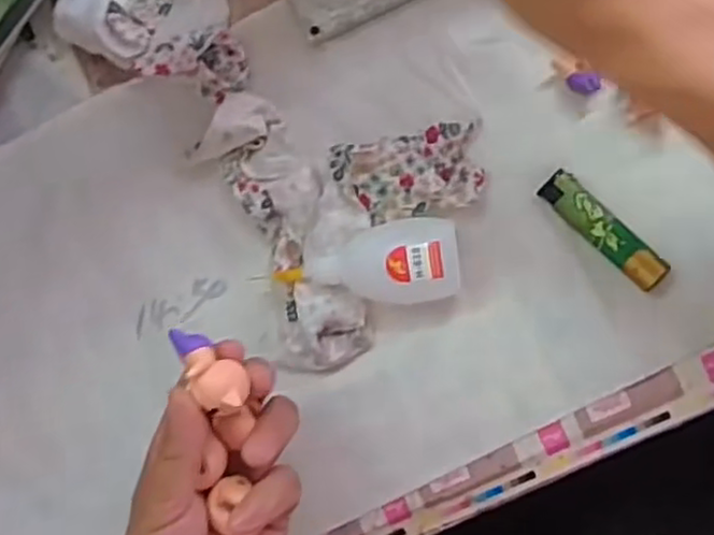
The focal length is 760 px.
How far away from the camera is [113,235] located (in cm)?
46.6

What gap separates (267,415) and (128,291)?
14.4 centimetres

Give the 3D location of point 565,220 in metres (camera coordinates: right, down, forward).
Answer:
(0.116, -0.026, 0.420)

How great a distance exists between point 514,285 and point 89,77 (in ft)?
0.951

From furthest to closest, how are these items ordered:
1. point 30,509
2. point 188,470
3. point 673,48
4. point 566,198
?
point 30,509, point 566,198, point 188,470, point 673,48

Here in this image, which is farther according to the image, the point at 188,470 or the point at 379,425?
the point at 379,425

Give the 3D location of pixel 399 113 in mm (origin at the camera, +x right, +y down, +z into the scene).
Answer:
(25, -91, 444)

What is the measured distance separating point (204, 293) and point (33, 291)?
0.110 m

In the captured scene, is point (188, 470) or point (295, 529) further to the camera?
point (295, 529)

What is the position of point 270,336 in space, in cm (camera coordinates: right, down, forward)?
(-5.0, 4.0, 44.1)

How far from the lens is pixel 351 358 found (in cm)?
43.1

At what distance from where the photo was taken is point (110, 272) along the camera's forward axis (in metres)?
0.464

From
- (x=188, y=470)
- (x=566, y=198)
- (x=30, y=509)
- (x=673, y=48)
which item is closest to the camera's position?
(x=673, y=48)

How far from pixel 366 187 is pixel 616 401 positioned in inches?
7.21

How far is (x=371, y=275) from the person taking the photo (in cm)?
41.2

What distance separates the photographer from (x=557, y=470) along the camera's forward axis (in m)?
0.420

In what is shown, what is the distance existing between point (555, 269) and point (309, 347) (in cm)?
14.4

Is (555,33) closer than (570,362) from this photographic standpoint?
Yes

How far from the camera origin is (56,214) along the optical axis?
470 millimetres

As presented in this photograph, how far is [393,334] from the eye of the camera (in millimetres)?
433

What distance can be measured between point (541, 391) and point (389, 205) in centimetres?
13.4

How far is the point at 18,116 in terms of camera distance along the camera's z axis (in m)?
0.477

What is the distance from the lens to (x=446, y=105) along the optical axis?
44.0 centimetres
